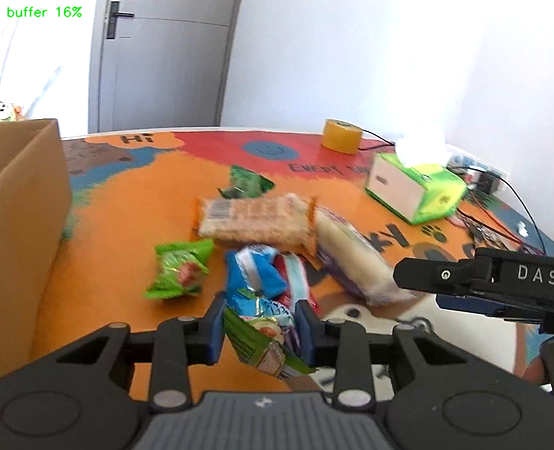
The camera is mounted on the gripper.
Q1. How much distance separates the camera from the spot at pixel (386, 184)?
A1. 0.399 m

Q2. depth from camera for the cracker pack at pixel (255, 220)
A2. 0.236 m

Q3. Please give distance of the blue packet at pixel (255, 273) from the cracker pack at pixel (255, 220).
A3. 0.046 m

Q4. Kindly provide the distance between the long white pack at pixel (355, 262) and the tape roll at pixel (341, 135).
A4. 0.400 m

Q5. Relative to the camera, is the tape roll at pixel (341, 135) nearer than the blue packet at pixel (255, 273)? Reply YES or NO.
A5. NO

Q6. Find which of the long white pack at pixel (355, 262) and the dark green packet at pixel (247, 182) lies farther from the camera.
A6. the dark green packet

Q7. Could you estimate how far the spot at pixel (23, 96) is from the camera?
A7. 1.158 m

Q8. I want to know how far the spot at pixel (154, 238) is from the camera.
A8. 0.254 m

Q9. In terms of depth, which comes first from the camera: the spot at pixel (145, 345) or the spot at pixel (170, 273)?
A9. the spot at pixel (145, 345)

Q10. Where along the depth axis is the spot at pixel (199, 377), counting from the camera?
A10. 0.157 m

